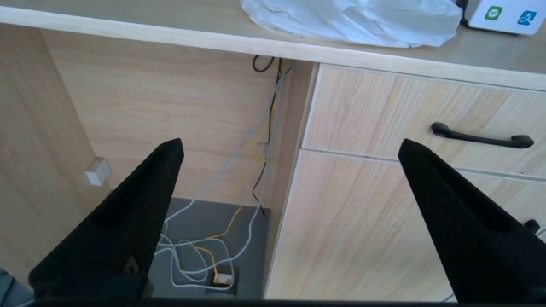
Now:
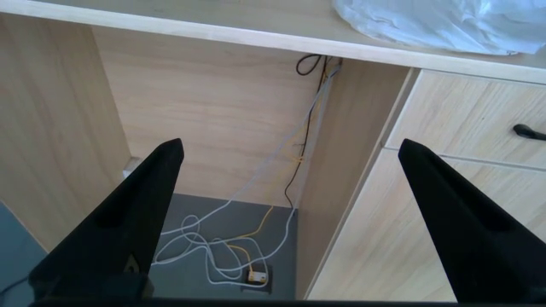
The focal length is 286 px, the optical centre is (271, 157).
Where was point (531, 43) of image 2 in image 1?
[433, 35]
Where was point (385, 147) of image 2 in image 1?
[302, 148]
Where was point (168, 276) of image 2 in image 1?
hidden
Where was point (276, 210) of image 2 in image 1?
[245, 209]
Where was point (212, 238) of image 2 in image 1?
[178, 239]
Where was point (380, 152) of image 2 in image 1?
[299, 153]
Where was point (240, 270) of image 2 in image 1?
[205, 272]
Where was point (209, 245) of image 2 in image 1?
[175, 246]
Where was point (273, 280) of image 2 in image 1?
[239, 282]
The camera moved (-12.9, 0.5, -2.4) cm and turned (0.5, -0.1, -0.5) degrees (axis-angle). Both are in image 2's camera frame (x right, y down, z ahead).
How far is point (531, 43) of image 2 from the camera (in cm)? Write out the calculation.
Match in image 1: (433, 35)
Lens distortion: small
With the camera's turn undone = (433, 35) rotated by (-0.5, 0.1, 0.5) degrees = (434, 39)
Shift in x = 434 − 531 = -97 px
Pixels from centre = 434 − 271 = 163 px
Depth = (focal length × move right − pixels from centre × move ahead) ÷ shift = (286 × (-12.9) − 163 × (-2.4)) ÷ (-97) = (-3689.4 − (-391.2)) ÷ (-97) = -3298.2 ÷ (-97) = 34.0 cm
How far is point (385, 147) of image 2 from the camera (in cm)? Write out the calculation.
Match in image 1: (302, 148)
Lens distortion: small
With the camera's turn undone = (302, 148) rotated by (-0.5, 0.1, 0.5) degrees = (303, 151)
Shift in x = 303 − 385 = -82 px
Pixels from centre = 303 − 271 = 32 px
Depth = (focal length × move right − pixels from centre × move ahead) ÷ shift = (286 × (-12.9) − 32 × (-2.4)) ÷ (-82) = (-3689.4 − (-76.8)) ÷ (-82) = -3612.6 ÷ (-82) = 44.1 cm
